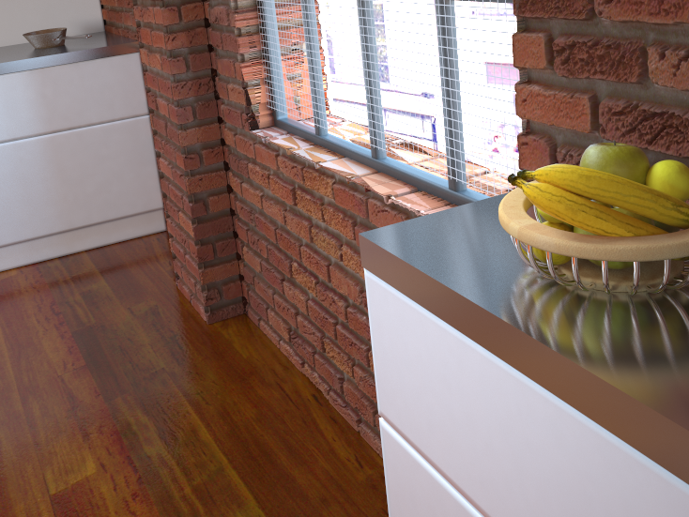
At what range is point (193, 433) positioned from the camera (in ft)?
7.37

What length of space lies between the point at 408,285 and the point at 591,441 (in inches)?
11.2

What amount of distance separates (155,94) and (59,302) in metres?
0.89

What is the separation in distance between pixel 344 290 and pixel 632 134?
42.0 inches

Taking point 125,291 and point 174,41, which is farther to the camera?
point 125,291

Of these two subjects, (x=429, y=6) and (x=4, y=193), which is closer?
(x=4, y=193)

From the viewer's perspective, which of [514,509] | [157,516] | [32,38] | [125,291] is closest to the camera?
[514,509]

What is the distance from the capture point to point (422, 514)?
1.11 metres

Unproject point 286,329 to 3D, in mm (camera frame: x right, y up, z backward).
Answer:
(-174, -208, -2520)

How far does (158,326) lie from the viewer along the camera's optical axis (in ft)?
9.34

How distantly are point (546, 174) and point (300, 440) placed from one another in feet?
4.93

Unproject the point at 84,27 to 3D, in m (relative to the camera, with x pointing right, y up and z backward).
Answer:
(-1.29, 1.13, -3.92)

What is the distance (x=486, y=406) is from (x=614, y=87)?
46 cm

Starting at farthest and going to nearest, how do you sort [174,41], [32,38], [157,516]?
[32,38] > [174,41] > [157,516]

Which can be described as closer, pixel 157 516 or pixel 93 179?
pixel 157 516

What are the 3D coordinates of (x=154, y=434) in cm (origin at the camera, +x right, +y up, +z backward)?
(-50, -46, -226)

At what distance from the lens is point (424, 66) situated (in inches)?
267

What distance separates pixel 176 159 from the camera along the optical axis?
2.70 meters

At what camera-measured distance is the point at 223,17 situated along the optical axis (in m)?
2.33

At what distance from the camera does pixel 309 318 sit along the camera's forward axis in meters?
2.35

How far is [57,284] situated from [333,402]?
1476 millimetres

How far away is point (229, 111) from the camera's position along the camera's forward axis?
8.19 ft

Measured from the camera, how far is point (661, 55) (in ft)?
3.22
